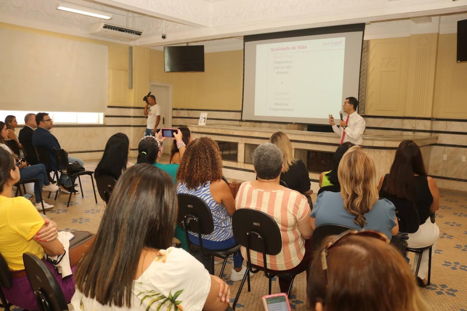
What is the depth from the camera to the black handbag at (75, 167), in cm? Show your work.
Edge pixels: (67, 168), (84, 168)
Real size across the line of sight: about 25.2 cm
Size in the image = 84 - 67 = 17 px
Focal length: about 370 px
Depth = focal length * real size / size in the image = 370 * 25.2 / 17 = 548.5 cm
